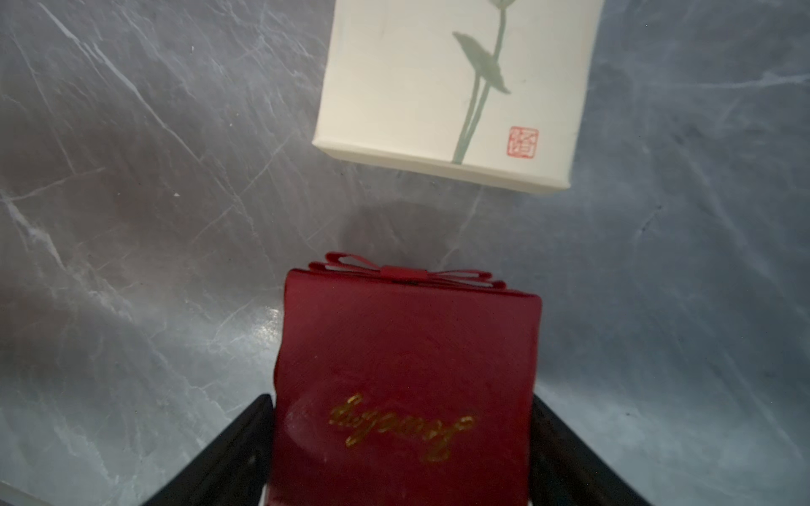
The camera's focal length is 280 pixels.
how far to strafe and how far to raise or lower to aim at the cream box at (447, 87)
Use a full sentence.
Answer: Depth aside, aligning with the cream box needs a move of 0.6 inches right and 3.5 inches up.
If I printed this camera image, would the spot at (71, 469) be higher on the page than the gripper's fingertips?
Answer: No.
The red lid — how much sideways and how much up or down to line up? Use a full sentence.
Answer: To aim the arm at the red lid, jog it 0.1 inches right and 0.7 inches up.
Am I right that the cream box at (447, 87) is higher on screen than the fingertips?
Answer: Yes.
